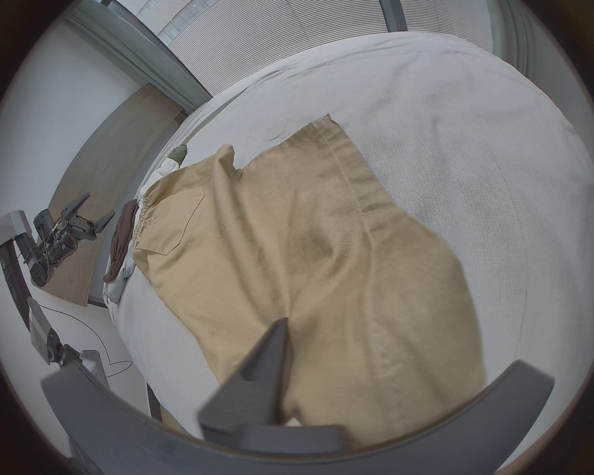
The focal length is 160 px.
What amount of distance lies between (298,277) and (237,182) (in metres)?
0.147

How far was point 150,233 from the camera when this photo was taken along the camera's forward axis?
8.31 inches

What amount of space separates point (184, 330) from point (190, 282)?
76 mm

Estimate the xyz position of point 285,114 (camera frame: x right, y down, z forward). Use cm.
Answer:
(-1.7, -20.4, 22.7)

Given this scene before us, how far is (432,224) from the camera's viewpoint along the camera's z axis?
88 mm

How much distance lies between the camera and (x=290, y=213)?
13.0cm

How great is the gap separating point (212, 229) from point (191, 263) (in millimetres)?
47

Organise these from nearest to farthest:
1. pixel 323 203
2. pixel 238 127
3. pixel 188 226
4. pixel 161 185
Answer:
1. pixel 323 203
2. pixel 188 226
3. pixel 161 185
4. pixel 238 127

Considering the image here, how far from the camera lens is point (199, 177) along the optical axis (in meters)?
0.236

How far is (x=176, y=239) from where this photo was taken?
19.2cm

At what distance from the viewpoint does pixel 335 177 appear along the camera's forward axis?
12.0 cm

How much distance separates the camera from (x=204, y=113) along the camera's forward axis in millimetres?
623

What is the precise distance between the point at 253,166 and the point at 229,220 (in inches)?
3.62

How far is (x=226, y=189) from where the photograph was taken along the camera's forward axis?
0.152m

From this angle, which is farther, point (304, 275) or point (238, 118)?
point (238, 118)

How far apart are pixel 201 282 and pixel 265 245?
78 millimetres

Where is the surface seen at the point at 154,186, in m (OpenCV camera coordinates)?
(-0.293, -0.106, 0.257)

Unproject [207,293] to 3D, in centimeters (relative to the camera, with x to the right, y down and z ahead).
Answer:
(-8.1, 5.0, 13.2)

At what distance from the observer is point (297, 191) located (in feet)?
0.445

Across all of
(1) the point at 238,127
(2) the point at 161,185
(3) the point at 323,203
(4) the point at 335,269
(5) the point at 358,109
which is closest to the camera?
(4) the point at 335,269

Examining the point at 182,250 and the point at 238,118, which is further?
the point at 238,118

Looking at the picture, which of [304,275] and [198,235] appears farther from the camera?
[198,235]
